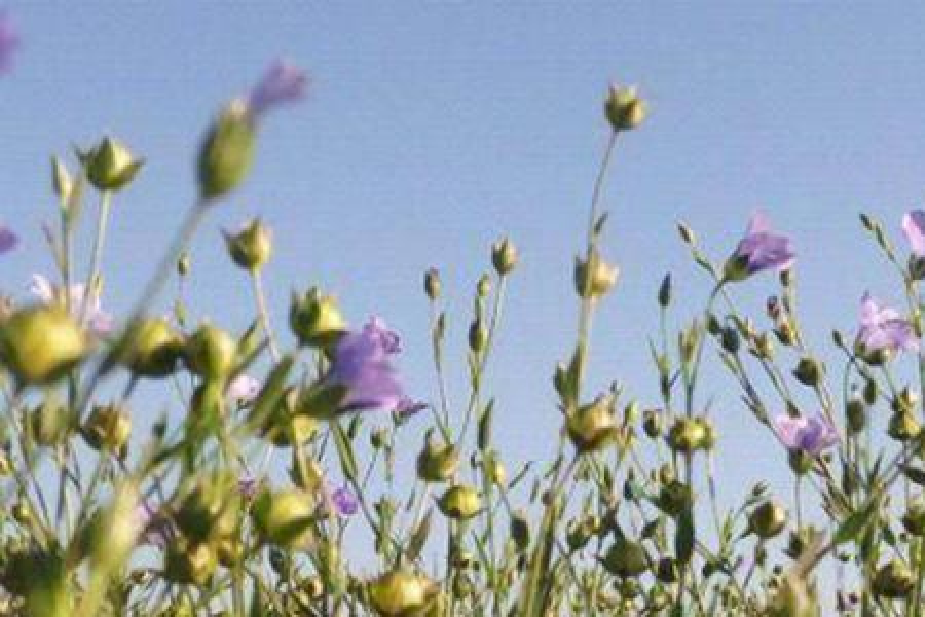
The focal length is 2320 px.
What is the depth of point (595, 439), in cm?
34.8
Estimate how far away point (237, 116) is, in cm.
28.9
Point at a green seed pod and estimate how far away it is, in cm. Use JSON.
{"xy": [227, 153], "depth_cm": 28.6}
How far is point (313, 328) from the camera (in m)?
0.348
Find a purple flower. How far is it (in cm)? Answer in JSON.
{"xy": [366, 369], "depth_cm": 33.4}
